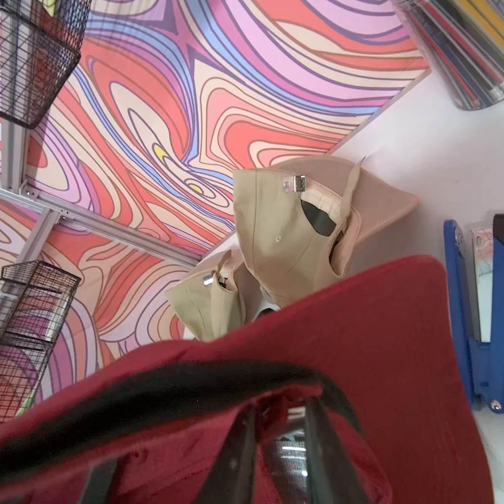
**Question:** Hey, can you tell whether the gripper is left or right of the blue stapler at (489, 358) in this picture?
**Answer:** left

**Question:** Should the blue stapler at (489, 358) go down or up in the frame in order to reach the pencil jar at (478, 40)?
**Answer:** up

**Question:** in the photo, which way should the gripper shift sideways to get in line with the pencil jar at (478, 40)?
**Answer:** right

